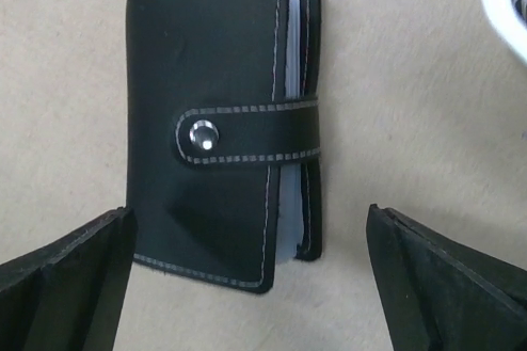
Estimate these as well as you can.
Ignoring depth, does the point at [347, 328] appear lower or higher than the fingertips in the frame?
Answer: In the frame, the point at [347, 328] appears lower than the fingertips.
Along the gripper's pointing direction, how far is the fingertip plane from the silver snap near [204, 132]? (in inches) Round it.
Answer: ~1 inch.
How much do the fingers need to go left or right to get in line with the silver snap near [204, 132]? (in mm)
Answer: 15 millimeters left.
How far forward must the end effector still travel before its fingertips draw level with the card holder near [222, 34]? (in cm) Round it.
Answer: ~5 centimeters.
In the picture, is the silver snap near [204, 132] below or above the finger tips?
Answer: The silver snap near [204, 132] appears above the finger tips in the picture.
